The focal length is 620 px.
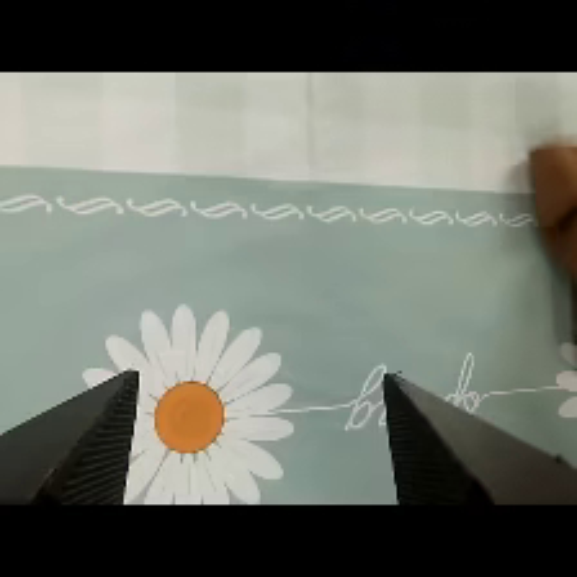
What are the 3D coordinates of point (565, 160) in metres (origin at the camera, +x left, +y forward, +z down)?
(-0.190, 0.396, -0.088)

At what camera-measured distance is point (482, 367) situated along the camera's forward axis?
0.401m

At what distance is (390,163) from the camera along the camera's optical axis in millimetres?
384

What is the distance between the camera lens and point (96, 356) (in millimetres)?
315

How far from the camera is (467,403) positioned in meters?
0.395

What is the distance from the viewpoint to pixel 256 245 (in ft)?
1.148

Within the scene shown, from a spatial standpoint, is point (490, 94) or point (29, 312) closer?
point (29, 312)

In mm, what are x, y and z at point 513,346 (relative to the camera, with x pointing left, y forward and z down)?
(-163, 411, 32)

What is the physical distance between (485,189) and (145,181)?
224 mm

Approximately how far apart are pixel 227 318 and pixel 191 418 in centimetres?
5.7

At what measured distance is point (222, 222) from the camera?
34.4 centimetres

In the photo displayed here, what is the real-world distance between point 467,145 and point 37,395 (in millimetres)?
303

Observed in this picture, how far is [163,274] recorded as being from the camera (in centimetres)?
33.0

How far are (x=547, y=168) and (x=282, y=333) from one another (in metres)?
0.211

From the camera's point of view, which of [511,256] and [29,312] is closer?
[29,312]

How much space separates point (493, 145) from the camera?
413mm

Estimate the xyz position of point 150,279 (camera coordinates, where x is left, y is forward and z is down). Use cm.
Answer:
(6.2, 32.8, -1.0)

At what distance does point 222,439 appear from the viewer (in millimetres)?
336

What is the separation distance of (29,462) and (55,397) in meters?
0.240

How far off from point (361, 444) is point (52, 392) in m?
0.177
